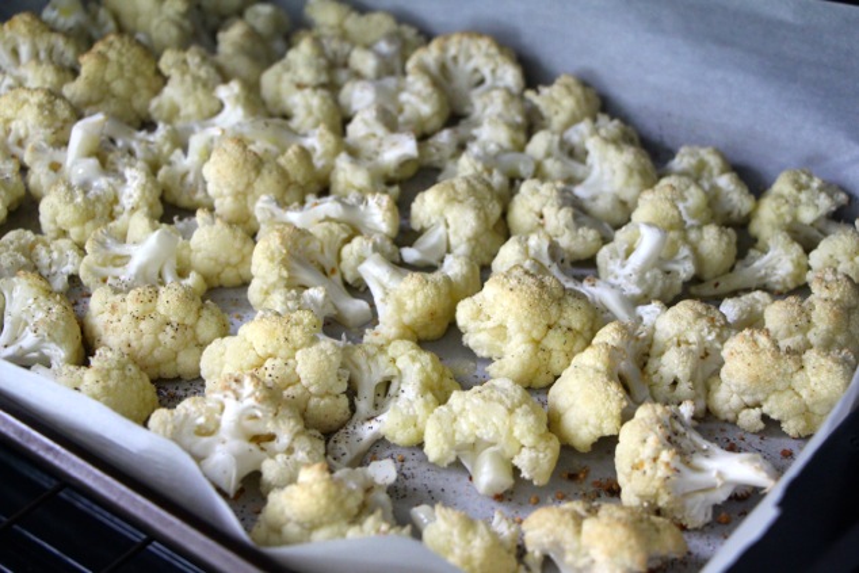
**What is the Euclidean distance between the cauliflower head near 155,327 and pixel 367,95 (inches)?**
7.0

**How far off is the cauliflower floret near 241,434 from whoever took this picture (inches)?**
17.5

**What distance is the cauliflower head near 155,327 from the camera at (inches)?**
19.2

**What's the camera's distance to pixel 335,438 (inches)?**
18.3

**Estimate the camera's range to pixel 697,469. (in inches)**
17.3

